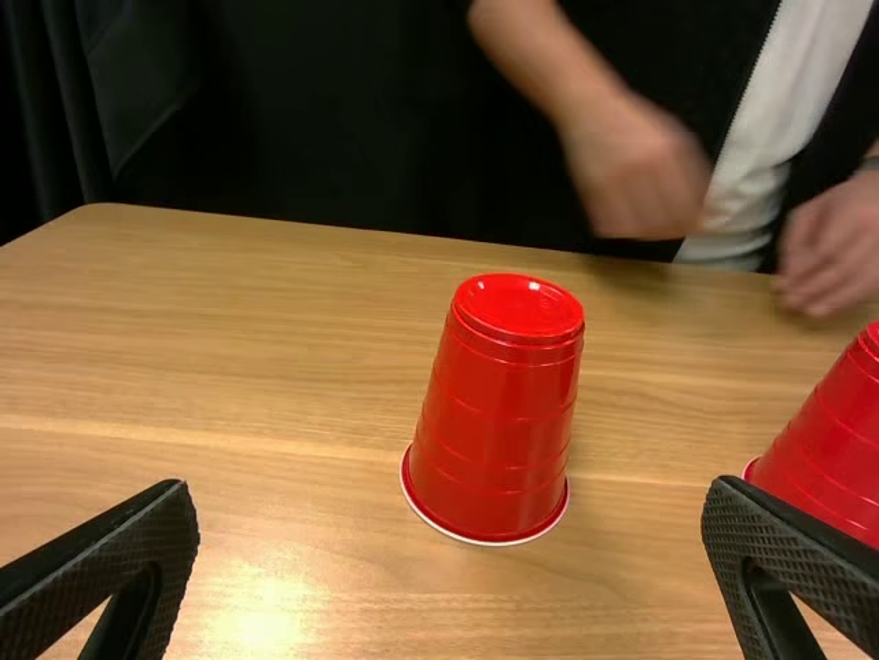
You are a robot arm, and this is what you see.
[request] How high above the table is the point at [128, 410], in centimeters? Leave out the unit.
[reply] 0.0
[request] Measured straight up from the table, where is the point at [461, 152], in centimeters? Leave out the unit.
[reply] 7.8
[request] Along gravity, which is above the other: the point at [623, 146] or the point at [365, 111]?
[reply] point at [623, 146]
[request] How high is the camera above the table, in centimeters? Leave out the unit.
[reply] 22.7
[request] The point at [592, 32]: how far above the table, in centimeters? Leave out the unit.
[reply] 22.0
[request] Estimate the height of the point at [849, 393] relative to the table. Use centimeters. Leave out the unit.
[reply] 8.7
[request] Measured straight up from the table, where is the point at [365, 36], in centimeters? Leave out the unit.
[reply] 18.8
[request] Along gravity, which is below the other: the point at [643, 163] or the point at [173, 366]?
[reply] point at [173, 366]
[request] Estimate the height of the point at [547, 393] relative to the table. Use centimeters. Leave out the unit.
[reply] 8.7
